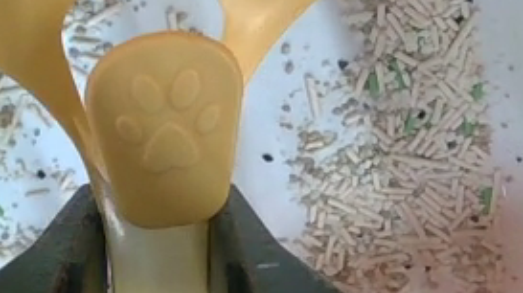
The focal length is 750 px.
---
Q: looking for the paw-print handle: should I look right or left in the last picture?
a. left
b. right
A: a
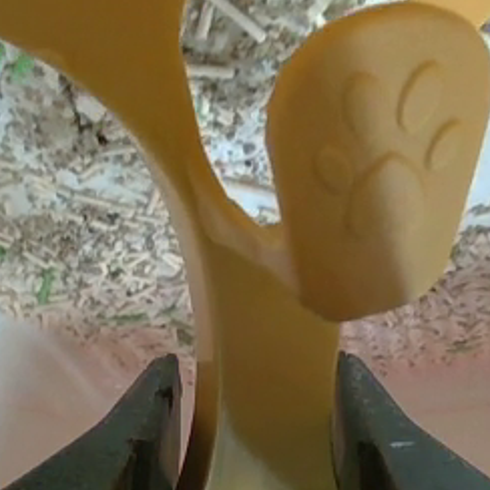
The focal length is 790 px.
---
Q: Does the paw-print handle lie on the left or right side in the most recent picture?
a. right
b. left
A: a
